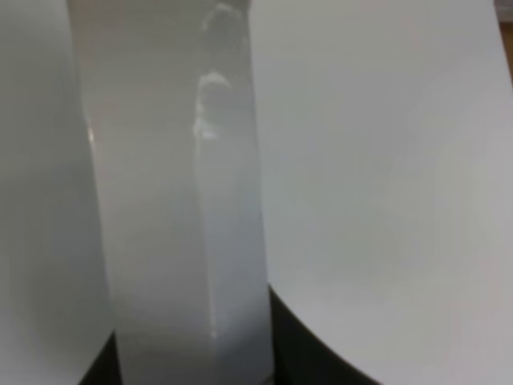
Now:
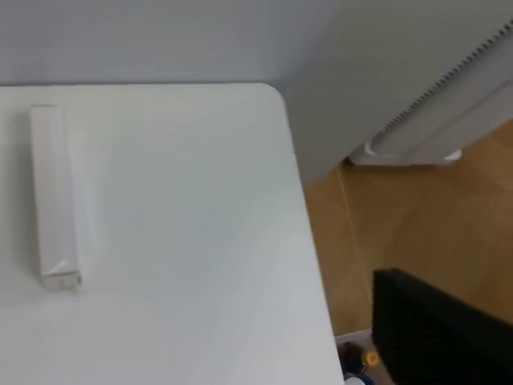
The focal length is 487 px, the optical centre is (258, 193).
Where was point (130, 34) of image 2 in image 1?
out of view
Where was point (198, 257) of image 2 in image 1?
[279, 266]
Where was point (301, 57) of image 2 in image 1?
out of view
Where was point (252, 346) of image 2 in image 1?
out of view
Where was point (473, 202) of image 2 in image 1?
out of view
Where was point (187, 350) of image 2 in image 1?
out of view
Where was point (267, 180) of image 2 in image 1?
[403, 87]
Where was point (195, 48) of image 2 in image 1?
out of view
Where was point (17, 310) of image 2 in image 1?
out of view
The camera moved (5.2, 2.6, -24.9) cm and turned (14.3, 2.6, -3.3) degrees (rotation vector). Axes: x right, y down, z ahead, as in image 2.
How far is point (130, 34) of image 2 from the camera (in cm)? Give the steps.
Same point in image 1: out of view, so can't triangulate
Depth ≈ 43.3 cm
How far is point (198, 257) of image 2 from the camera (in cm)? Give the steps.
Same point in image 1: (279, 266)
Lens distortion: small
Corrected for the turn = (279, 266) rotated by (-14.3, -2.6, 3.3) degrees = (249, 398)
Disparity in y = 398 − 257 = 141 px
Pixels from centre = 398 − 193 = 205 px
Depth = (focal length × move down − pixels from centre × move ahead) ÷ disparity = (487 × 2.6 − 205 × (-24.9)) ÷ 141 = (1266.2 − (-5104.5)) ÷ 141 = 6370.7 ÷ 141 = 45.2 cm
